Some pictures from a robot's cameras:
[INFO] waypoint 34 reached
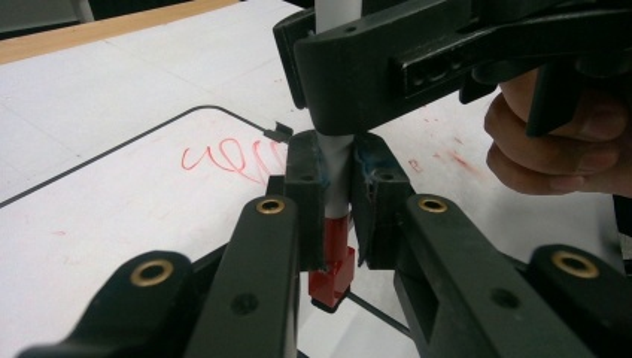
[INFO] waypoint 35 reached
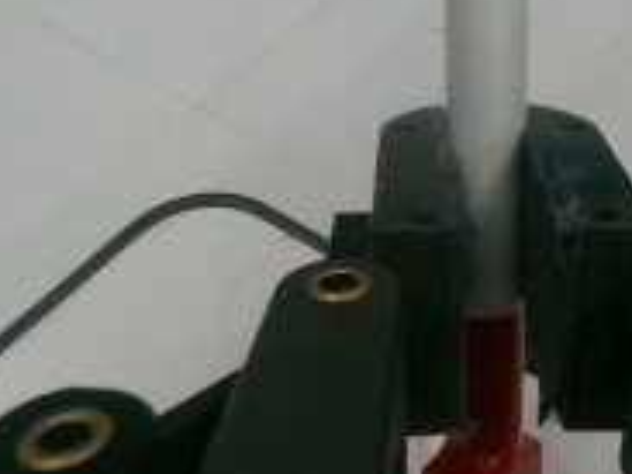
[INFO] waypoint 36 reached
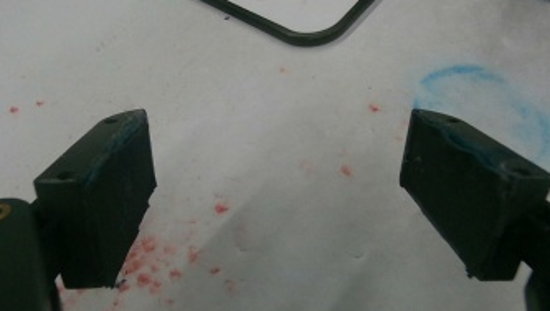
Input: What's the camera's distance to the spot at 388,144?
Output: 13.2 cm.
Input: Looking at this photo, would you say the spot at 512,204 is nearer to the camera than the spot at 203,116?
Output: Yep.
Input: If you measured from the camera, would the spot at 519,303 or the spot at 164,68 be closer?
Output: The spot at 519,303.
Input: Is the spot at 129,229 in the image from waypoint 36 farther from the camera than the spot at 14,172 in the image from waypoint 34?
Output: Nope.
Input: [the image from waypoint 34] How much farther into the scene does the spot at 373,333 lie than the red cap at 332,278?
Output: 5.6 cm.
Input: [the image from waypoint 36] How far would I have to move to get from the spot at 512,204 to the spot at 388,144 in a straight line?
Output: 6.0 cm.
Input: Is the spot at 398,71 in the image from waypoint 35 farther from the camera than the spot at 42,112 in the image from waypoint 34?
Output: Nope.
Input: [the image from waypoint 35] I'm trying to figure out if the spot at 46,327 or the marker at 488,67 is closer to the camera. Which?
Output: The marker at 488,67.
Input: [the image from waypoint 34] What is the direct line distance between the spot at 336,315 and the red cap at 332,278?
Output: 7.1 cm.
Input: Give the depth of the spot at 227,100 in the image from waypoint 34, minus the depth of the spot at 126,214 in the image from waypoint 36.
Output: 20.9 cm.
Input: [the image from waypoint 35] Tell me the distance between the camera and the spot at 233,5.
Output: 21.3 cm.
